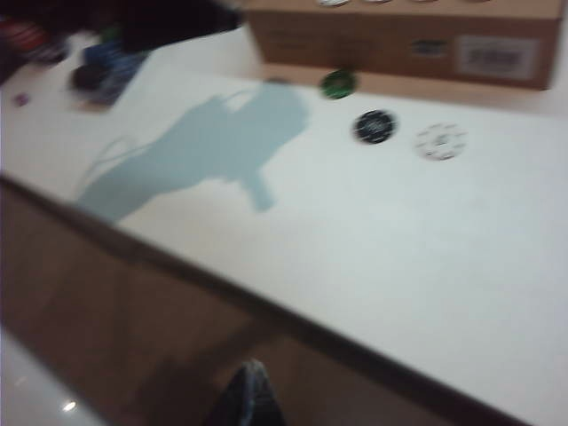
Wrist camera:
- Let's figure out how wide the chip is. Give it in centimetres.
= 3.7
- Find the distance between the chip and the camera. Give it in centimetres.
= 41.4
